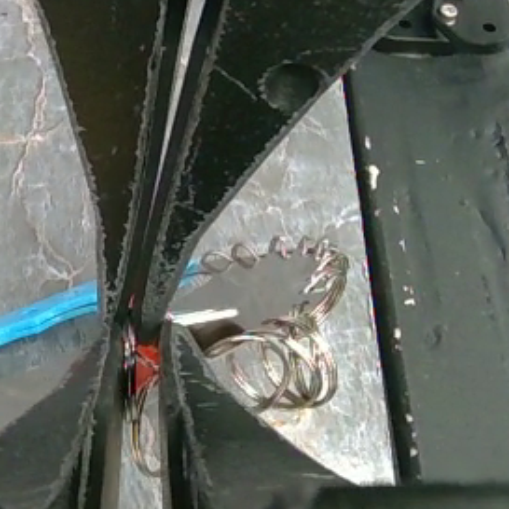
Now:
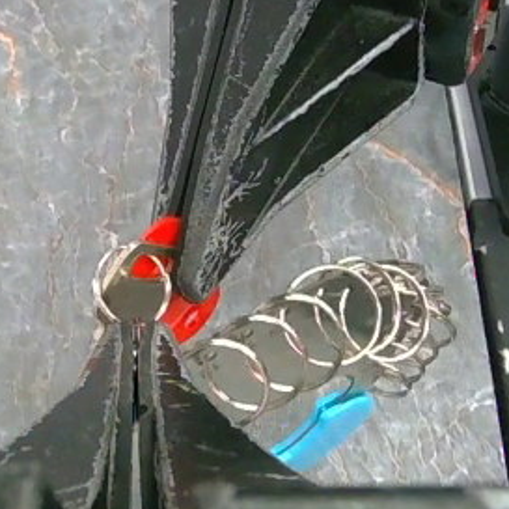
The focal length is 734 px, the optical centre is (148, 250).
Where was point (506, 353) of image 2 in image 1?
[372, 169]
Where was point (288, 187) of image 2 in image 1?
moved
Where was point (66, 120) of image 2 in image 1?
out of view
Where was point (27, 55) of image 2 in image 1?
out of view
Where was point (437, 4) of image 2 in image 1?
moved
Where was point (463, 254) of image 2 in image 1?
hidden
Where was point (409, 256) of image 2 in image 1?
hidden
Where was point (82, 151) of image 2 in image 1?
out of view
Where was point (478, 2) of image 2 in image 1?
moved
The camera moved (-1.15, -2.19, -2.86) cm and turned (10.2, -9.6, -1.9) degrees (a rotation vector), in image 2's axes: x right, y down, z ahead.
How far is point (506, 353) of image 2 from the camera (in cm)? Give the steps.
Same point in image 1: (372, 169)
Lens distortion: small
Without the rotation = (372, 169) rotated by (-10.2, 9.6, 1.9) degrees = (515, 309)
Shift in y = 309 - 353 = -44 px
Pixels from centre = 309 - 250 = 59 px
Depth = (focal length * move down - pixels from centre * move ahead) / shift = (734 * (-2.19) - 59 * (-2.86)) / (-44) = (-1607.46 - (-168.74)) / (-44) = -1438.72 / (-44) = 32.7 cm
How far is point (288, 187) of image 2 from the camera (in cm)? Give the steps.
Same point in image 1: it moved, so can't triangulate
Estimated depth: about 17.6 cm
